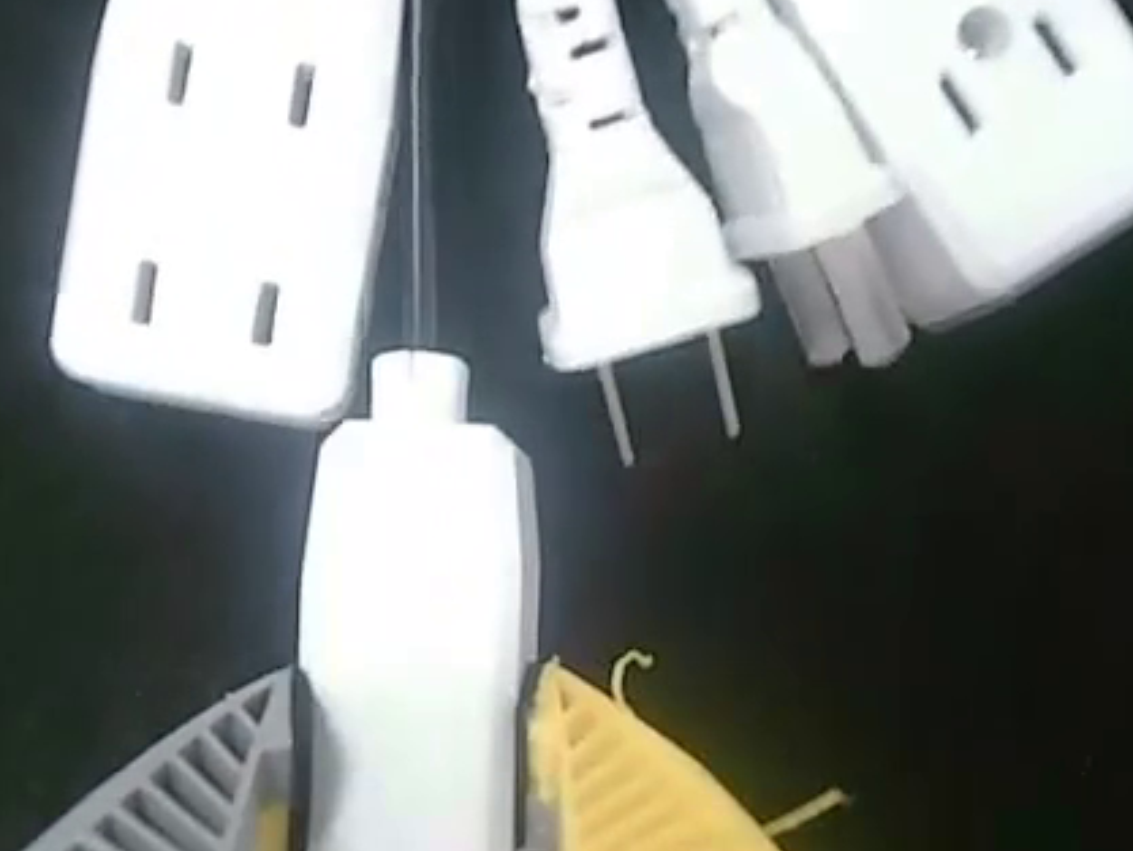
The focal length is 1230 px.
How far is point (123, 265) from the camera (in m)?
0.130
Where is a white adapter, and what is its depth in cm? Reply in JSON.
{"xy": [243, 77], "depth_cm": 13.0}
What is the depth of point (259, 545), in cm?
14.8
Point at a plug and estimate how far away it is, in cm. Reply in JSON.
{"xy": [800, 186], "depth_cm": 12.9}
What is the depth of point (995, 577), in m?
0.156
